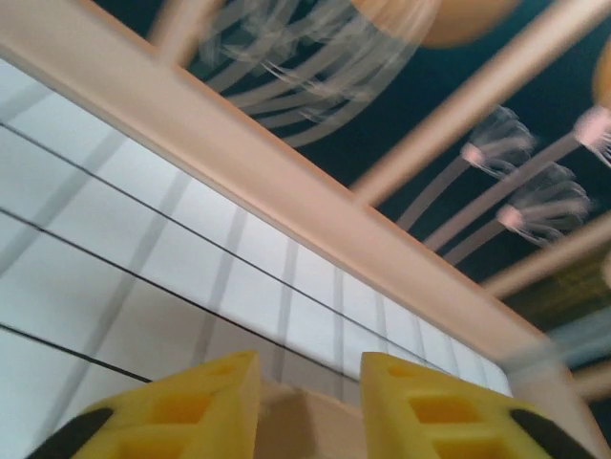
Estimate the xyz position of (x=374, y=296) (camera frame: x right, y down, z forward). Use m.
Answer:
(0.128, 0.118, 0.683)

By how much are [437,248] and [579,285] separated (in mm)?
302

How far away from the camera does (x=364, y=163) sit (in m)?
0.572

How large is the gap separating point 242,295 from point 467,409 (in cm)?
43.5

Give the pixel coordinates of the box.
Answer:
(305, 421)

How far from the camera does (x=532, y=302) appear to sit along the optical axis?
2.483 feet

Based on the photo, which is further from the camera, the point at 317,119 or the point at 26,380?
the point at 317,119

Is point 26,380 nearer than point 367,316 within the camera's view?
Yes

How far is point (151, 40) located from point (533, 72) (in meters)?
0.486

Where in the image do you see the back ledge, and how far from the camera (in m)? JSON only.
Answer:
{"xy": [287, 183], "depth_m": 0.601}

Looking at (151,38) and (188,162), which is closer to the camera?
(151,38)

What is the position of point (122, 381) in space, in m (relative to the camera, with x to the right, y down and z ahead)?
(-0.163, 0.134, 0.338)

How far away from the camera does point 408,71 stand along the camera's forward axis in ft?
1.585

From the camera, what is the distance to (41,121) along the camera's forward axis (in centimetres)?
44.0

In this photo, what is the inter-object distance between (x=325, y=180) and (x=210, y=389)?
0.537 meters

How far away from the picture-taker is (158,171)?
517 mm

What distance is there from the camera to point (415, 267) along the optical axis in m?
0.707

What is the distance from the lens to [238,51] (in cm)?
47.8

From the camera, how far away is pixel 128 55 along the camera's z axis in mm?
488
